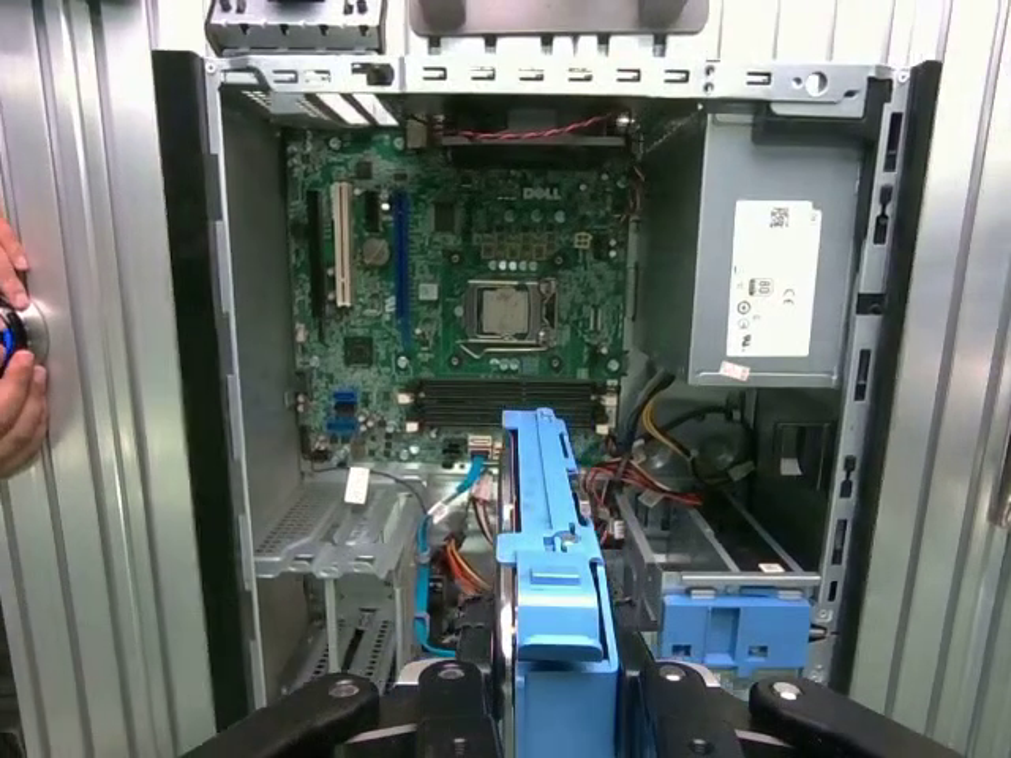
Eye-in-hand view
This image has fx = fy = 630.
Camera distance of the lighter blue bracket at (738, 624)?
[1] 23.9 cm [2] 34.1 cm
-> [2]
